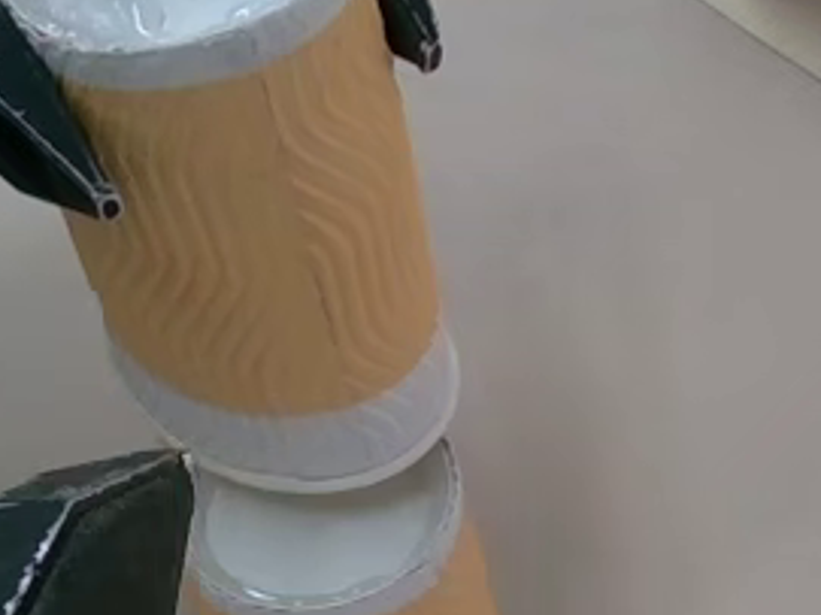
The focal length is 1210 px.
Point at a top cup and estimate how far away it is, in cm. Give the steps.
Position in the image: (249, 165)
Endpoints: (70, 229), (403, 116)
Apparent span = √((403 − 70)² + (229 − 116)²) = 352 px
True span ≈ 5.1 cm
Distance = focal length × true span / apparent span = 1210 × 5.1 / 352 = 17.5 cm
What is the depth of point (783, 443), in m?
0.322
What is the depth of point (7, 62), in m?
0.148
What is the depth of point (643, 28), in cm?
45.5
